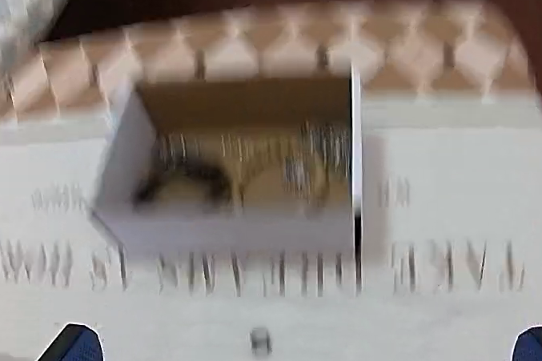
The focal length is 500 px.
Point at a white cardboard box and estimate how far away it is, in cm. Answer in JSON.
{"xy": [229, 237], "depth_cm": 32.3}
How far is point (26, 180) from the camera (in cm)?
41.8
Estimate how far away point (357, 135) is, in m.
0.318
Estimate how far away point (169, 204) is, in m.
0.386
